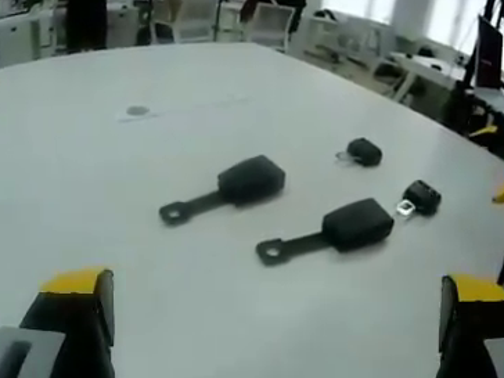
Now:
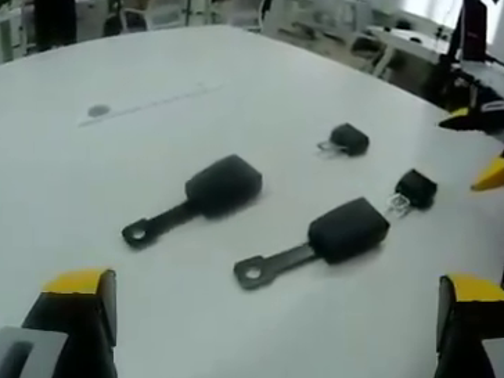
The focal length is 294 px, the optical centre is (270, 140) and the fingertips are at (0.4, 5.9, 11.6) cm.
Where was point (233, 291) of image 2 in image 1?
[254, 266]
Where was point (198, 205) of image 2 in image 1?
[228, 195]
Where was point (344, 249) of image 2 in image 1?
[354, 240]
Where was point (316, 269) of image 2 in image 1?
[328, 254]
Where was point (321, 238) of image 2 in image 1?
[335, 230]
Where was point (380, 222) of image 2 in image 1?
[386, 219]
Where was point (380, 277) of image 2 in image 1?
[385, 267]
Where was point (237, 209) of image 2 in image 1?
[261, 202]
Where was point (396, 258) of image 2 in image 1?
[401, 252]
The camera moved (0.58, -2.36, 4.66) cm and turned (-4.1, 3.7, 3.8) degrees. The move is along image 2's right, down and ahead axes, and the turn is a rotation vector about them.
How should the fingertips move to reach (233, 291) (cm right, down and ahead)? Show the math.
In image 1: (254, 266)
Lens distortion: too large to triangulate
Estimated depth ≈ 22.1 cm
Right of the camera ≈ -3.1 cm
Down from the camera ≈ 12.5 cm
Offset = (right, down, depth) - fingertips = (-3.1, 12.5, 22.1) - (0.4, 5.9, 11.6) = (-3.5, 6.6, 10.5) cm
Between the fingers? no
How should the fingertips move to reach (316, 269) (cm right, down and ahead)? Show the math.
In image 1: (328, 254)
Lens distortion: large, but it mostly cancels out here
Without the rotation = (328, 254) rotated by (4.1, -3.7, -3.8) degrees = (314, 226)
Disparity in y = 226 - 269 = -43 px
Pixels from centre = 226 - 140 = 86 px
Depth = (focal length * move down - pixels from centre * move ahead) / disparity = (294 * (-2.36) - 86 * 4.66) / (-43) = (-693.84 - 400.76) / (-43) = -1094.6 / (-43) = 25.5 cm
Right of the camera ≈ 4.3 cm
Down from the camera ≈ 12.1 cm
Offset = (right, down, depth) - fingertips = (4.3, 12.1, 25.5) - (0.4, 5.9, 11.6) = (3.9, 6.2, 13.9) cm
Between the fingers? no
